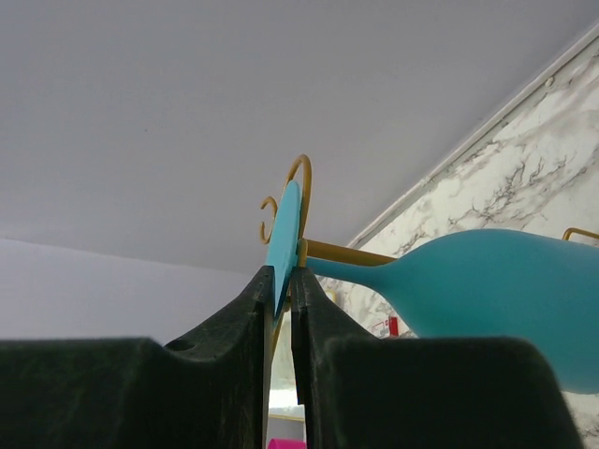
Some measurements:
viewer distance to the bowl at pixel (496, 290):
0.173 meters.
the spot at (289, 144) depth:
0.634 meters.
the spot at (289, 144) to the bowl at pixel (496, 290) dist:
0.504 meters.
the spot at (448, 331) depth value:
0.174 meters.
